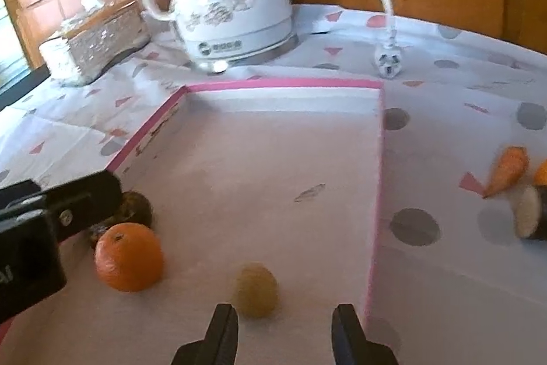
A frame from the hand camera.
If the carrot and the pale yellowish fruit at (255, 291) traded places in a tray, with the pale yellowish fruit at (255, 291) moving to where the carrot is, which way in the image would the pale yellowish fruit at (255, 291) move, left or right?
right
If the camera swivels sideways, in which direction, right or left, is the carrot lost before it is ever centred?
left
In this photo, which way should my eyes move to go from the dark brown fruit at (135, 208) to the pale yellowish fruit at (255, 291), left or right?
right
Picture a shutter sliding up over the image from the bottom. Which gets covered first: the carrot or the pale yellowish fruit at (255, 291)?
the pale yellowish fruit
